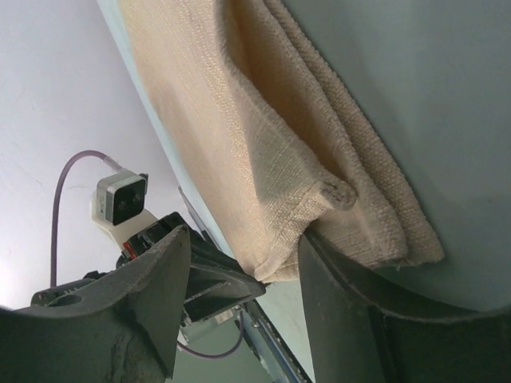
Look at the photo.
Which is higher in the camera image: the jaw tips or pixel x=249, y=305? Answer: the jaw tips
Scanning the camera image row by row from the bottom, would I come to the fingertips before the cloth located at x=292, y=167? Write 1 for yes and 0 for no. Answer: 1
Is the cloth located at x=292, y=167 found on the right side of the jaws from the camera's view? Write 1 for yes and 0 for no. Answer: 1
